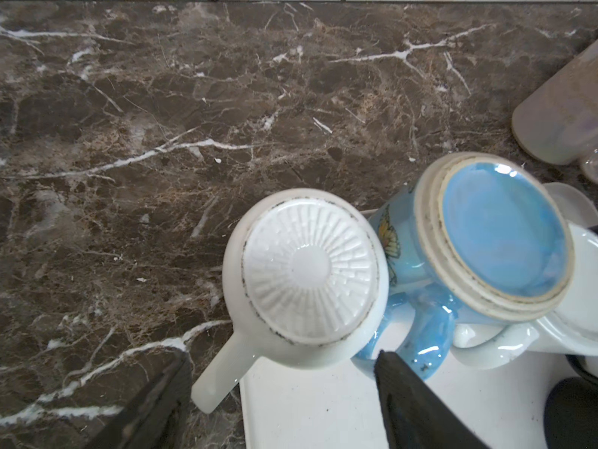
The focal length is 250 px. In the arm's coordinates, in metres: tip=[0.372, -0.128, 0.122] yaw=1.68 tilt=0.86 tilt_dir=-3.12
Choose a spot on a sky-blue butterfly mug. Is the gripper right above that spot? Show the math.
Sky-blue butterfly mug: at (488, 248)
Going straight down, the gripper lands at: (277, 363)
Error right in the picture ≈ 0.097 m
Error up in the picture ≈ 0.046 m
Picture right, in the arm's axes = (cos(yaw), sin(yaw)) = (cos(1.68), sin(1.68)) = (-0.109, 0.994)
Picture up, in the arm's axes = (-sin(yaw), cos(yaw)) = (-0.994, -0.109)
Move = error right × picture right + error up × picture up = 0.097 × (-0.109, 0.994) + 0.046 × (-0.994, -0.109) = (-0.056, 0.091) m
Target = tip + move = (0.372, -0.128) + (-0.056, 0.091) = (0.316, -0.037) m
Length of the move = √((-0.056)² + 0.091²) = 0.107 m
Lined up (within 0.02 m)? 0.107 ≥ 0.02, so no
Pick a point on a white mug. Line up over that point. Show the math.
White mug: at (308, 271)
Going straight down, the gripper lands at: (277, 363)
Error right in the picture ≈ 0.016 m
Error up in the picture ≈ 0.041 m
Picture right, in the arm's axes = (cos(yaw), sin(yaw)) = (cos(1.68), sin(1.68)) = (-0.109, 0.994)
Picture up, in the arm's axes = (-sin(yaw), cos(yaw)) = (-0.994, -0.109)
Move = error right × picture right + error up × picture up = 0.016 × (-0.109, 0.994) + 0.041 × (-0.994, -0.109) = (-0.042, 0.011) m
Target = tip + move = (0.372, -0.128) + (-0.042, 0.011) = (0.330, -0.117) m
Length of the move = √((-0.042)² + 0.011²) = 0.043 m
Lined up already (within 0.02 m)? 0.043 ≥ 0.02, so no
